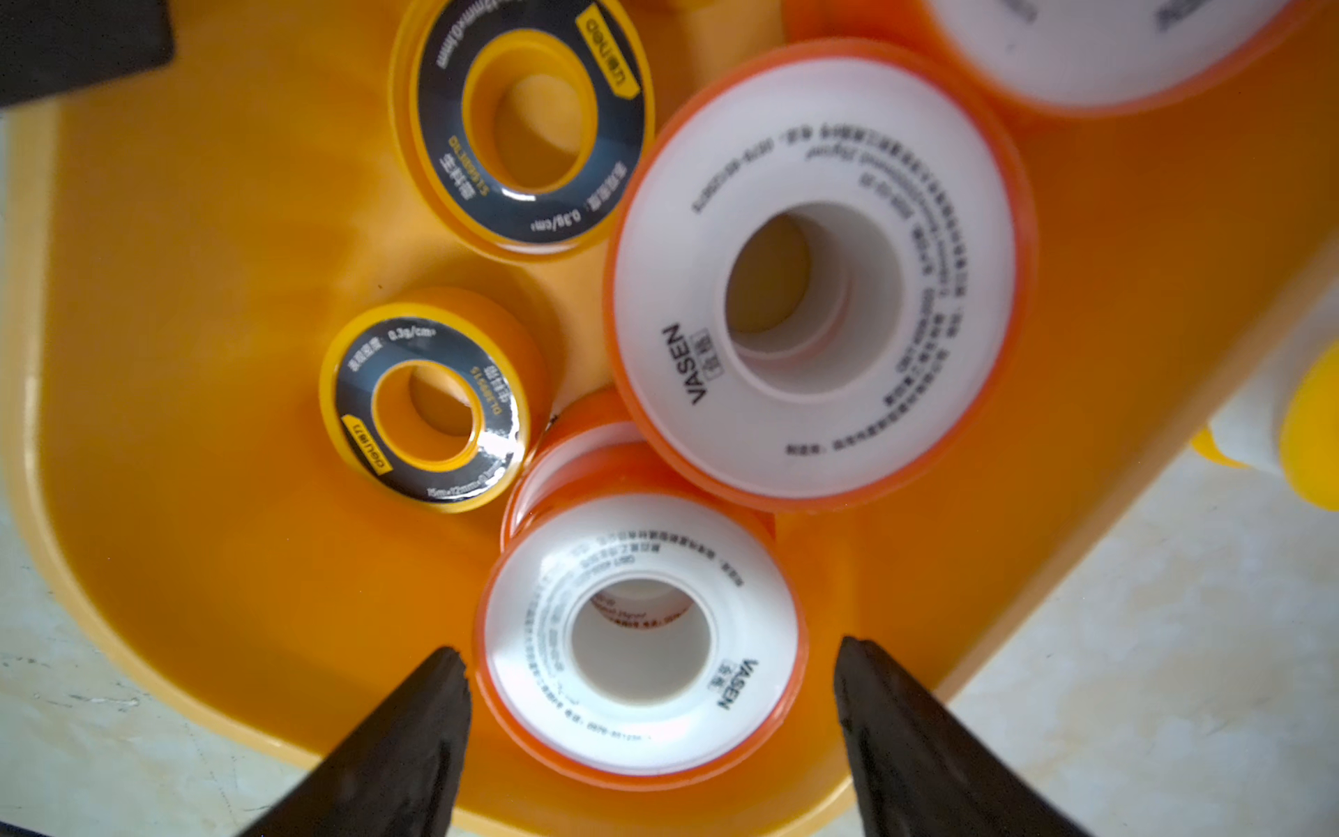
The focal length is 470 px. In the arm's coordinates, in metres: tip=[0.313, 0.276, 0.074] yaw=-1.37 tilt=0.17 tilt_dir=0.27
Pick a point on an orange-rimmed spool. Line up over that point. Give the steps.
Orange-rimmed spool: at (755, 622)
Spot straight below the gripper: (659, 615)
Offset right in the picture ~ 0.021 m
Offset up in the picture ~ 0.004 m
Picture right, in the arm's axes = (cos(yaw), sin(yaw)) = (cos(-1.37), sin(-1.37)) = (0.199, -0.980)
Picture up, in the arm's axes = (-sin(yaw), cos(yaw)) = (0.980, 0.199)
Move = offset right * picture right + offset up * picture up = 0.021 * (0.199, -0.980) + 0.004 * (0.980, 0.199) = (0.008, -0.020) m
New position = tip + move = (0.313, 0.276) + (0.008, -0.020) = (0.321, 0.256) m
Distance to move = sqrt(0.008**2 + (-0.020)**2) = 0.022 m
Already lined up (within 0.02 m)? 0.022 >= 0.02, so no
